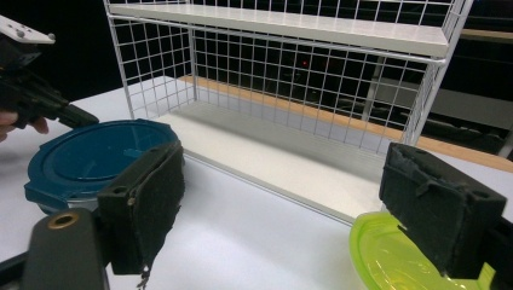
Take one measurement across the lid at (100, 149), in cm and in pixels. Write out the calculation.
Physical size ~ 14.1 cm
Edges: (36, 202), (136, 120)
Size in the image = sqrt((136 - 36)**2 + (202 - 120)**2) = 129 px
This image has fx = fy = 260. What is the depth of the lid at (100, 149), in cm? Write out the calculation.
Depth = focal length * physical size / size in the image = 260 * 14.1 / 129 = 28.4 cm
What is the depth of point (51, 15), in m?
0.86
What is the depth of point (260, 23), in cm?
25.1
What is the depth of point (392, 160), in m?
0.10
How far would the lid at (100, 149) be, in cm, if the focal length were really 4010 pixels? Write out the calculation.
Depth = focal length * physical size / size in the image = 4010 * 14.1 / 129 = 438.3 cm
